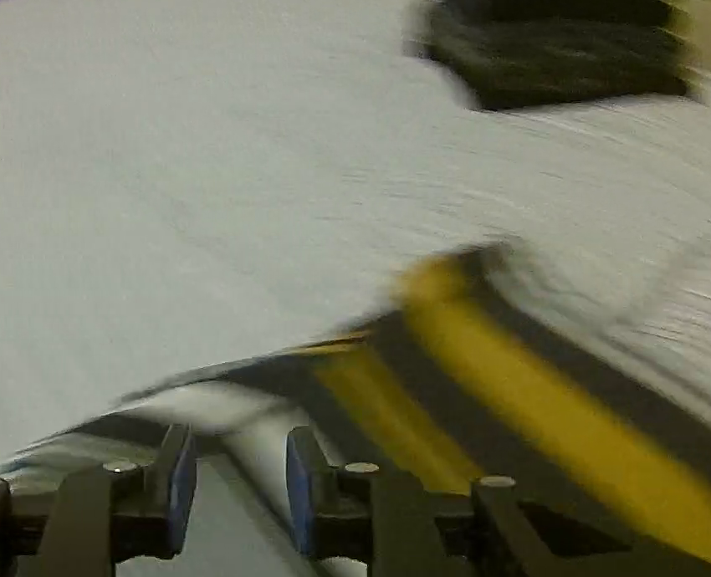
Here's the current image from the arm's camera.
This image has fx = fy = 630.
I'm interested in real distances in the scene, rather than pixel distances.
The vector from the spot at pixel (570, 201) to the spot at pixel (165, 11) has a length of seventy-eight centimetres.
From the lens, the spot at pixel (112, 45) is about eighty-six centimetres away.
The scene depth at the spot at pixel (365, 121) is sixty-eight centimetres.
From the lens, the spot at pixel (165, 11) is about ninety-eight centimetres away.
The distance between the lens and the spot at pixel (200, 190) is fifty-five centimetres.
